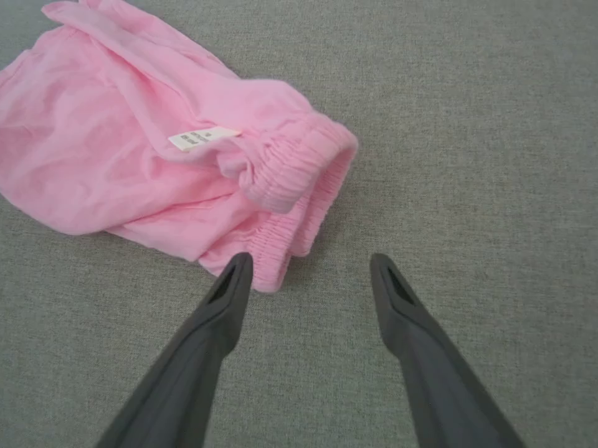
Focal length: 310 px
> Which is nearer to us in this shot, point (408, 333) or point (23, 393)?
Point (408, 333).
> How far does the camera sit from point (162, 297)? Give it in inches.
About 7.3in.
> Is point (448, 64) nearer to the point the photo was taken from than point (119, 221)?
No.
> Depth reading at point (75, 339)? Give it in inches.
About 7.5in.
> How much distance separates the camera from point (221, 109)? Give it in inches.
About 6.6in.
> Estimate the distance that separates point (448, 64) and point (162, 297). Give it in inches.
About 9.6in.
